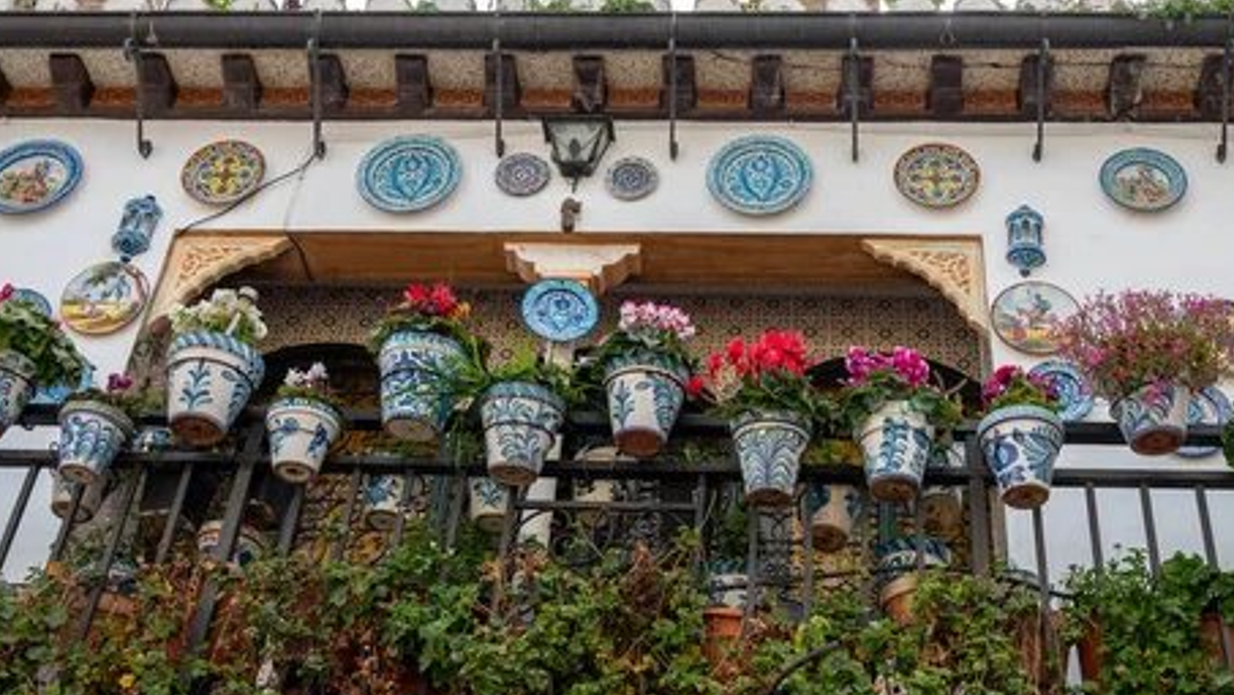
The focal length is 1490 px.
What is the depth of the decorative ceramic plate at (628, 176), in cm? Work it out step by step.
Edges: (604, 178), (660, 178)
True size: about 33.7 cm
Size in pixels = 660 - 604 = 56 px
Distance from the camera = focal length * true size / size in pixels = 1490 * 33.7 / 56 = 896.7 cm
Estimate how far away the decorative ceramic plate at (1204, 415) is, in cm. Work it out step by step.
Edges: (1215, 385), (1196, 459)
True size: about 40.0 cm
Size in pixels = sqrt((1215 - 1196)^2 + (459 - 385)^2) = 76 px
Distance from the camera = focal length * true size / size in pixels = 1490 * 40.0 / 76 = 784.2 cm
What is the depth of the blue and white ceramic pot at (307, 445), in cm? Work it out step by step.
Edges: (303, 396), (303, 484)
True size: about 34.9 cm
Size in pixels = 484 - 396 = 88 px
Distance from the camera = focal length * true size / size in pixels = 1490 * 34.9 / 88 = 590.9 cm
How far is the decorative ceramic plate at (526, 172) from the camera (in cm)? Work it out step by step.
Edges: (494, 174), (552, 174)
True size: about 35.1 cm
Size in pixels = 552 - 494 = 58 px
Distance from the camera = focal length * true size / size in pixels = 1490 * 35.1 / 58 = 901.7 cm
